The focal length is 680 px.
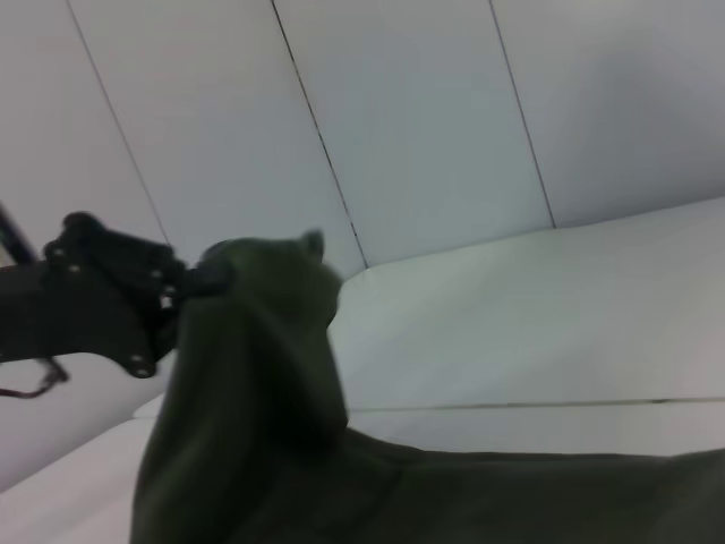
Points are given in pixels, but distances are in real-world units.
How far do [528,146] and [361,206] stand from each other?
0.37 m

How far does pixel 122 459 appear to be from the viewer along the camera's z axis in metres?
0.79

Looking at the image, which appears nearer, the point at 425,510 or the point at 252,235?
the point at 425,510

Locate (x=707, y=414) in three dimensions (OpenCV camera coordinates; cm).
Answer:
(21.7, 9.0, 44.5)

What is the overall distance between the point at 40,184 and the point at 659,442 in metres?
0.84

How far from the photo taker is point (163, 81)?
1.09 meters

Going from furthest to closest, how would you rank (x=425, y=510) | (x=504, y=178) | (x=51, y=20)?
1. (x=504, y=178)
2. (x=51, y=20)
3. (x=425, y=510)

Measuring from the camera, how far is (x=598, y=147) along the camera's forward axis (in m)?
1.02

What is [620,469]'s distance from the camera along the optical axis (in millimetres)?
403

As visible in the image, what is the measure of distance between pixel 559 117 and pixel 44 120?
0.73 metres

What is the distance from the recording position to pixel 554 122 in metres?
1.04

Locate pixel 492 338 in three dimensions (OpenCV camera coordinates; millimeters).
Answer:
(131, 69, 732)

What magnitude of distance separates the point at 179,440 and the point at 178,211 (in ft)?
2.47

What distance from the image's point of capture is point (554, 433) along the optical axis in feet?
1.61

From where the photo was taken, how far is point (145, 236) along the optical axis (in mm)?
1048

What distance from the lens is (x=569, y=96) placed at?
1012 mm

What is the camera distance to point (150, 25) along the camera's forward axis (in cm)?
108.5

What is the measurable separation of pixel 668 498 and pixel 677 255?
1.562ft

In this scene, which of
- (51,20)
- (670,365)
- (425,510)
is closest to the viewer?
(425,510)

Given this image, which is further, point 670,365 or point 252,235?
point 252,235

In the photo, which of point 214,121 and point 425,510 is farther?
point 214,121

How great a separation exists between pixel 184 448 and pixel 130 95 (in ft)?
2.62

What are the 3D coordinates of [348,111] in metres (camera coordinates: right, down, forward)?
(-0.038, -0.297, 1.257)
